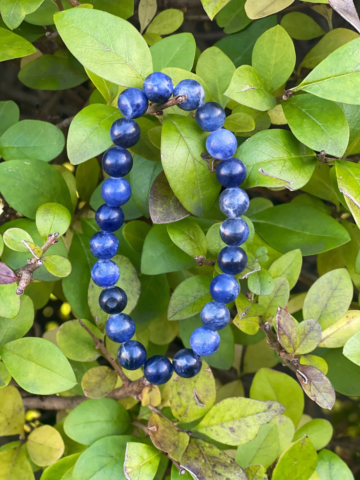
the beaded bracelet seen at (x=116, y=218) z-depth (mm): 172
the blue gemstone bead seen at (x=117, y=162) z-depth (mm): 163
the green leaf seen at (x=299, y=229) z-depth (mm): 182
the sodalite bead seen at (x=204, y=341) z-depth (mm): 168
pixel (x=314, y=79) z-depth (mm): 153
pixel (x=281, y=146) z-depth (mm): 162
